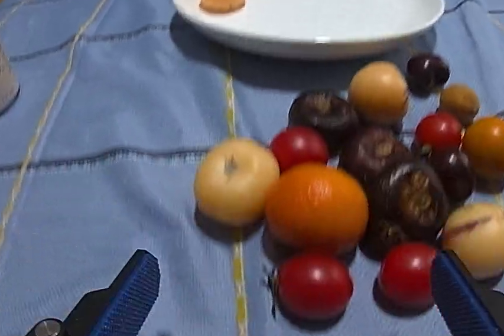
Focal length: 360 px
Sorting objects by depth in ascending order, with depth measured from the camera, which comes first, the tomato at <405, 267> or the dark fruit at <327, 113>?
the tomato
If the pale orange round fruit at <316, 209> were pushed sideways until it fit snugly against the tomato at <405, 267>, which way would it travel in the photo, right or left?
right
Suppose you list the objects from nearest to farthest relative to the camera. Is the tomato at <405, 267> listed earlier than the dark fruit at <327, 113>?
yes
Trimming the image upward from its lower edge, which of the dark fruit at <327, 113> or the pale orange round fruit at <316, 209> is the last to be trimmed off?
the dark fruit
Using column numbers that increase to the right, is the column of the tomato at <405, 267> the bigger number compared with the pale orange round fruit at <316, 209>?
yes
